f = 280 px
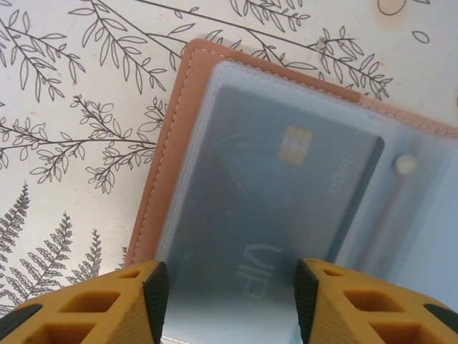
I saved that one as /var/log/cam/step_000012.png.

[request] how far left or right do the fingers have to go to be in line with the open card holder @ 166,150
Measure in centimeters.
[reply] left: 2.2 centimeters
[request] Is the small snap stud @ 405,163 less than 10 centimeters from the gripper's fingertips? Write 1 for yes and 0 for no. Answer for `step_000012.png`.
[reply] 1
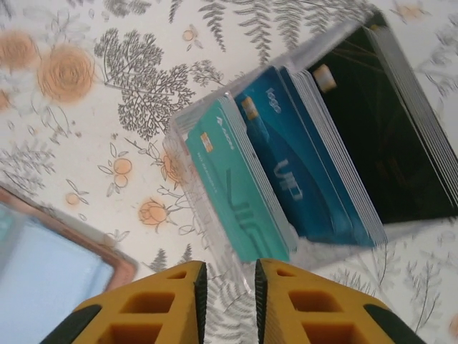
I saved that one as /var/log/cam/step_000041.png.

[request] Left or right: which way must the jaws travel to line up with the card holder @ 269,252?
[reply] right
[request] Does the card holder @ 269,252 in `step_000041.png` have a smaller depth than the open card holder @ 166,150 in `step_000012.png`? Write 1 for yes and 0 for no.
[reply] 0
